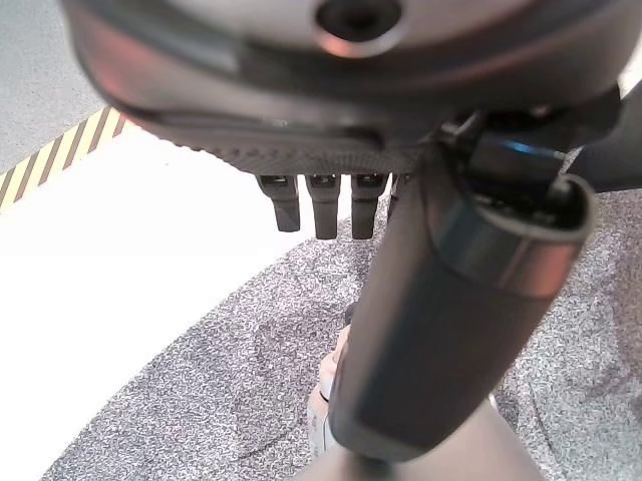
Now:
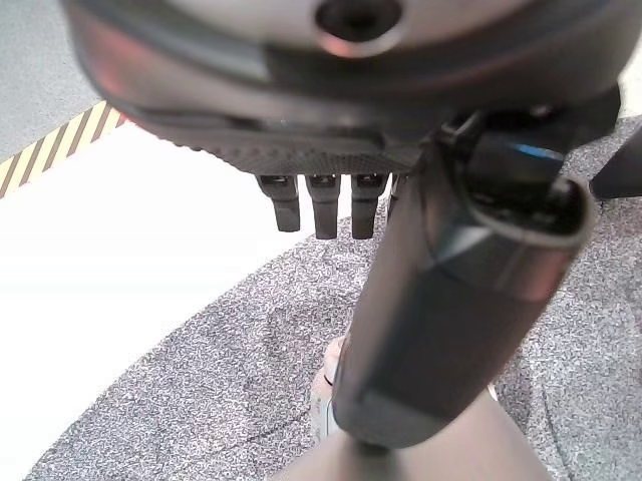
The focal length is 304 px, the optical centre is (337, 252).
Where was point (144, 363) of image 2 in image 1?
[127, 392]
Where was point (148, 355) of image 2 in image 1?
[131, 383]
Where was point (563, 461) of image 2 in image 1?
[556, 458]
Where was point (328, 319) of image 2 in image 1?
[314, 333]
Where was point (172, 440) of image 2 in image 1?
[160, 470]
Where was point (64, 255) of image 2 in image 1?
[39, 286]
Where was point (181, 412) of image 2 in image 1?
[167, 440]
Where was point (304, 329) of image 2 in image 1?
[290, 345]
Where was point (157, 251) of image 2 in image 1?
[135, 275]
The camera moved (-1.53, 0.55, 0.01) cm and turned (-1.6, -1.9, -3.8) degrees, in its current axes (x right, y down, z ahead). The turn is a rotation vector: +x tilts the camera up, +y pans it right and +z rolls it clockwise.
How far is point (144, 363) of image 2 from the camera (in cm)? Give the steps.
Match in image 1: (127, 392)
Lens distortion: small
Corrected for the turn = (127, 392) rotated by (1.6, 1.9, 3.8) degrees = (136, 366)
Disparity in x = 136 - 144 = -8 px, too small to triangulate
Estimated depth ~ 50.9 cm
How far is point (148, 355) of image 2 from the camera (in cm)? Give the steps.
Match in image 1: (131, 383)
Lens distortion: small
Corrected for the turn = (131, 383) rotated by (1.6, 1.9, 3.8) degrees = (140, 357)
Disparity in x = 140 - 148 = -8 px, too small to triangulate
Estimated depth ~ 51.0 cm
